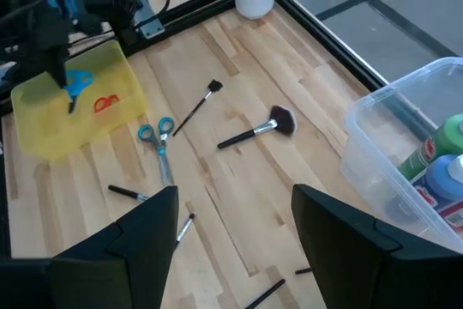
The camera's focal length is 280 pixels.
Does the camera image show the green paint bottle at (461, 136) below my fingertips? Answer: No
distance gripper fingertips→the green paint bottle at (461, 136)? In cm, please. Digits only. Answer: 34.7
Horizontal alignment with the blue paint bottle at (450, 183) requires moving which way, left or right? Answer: right
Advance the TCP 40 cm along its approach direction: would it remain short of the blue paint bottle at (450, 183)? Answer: No
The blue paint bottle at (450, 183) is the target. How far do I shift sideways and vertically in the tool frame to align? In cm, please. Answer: right by 24.2, down by 7.8
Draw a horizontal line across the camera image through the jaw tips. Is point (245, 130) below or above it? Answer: Above
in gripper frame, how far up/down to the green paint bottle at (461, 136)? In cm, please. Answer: down by 3.8
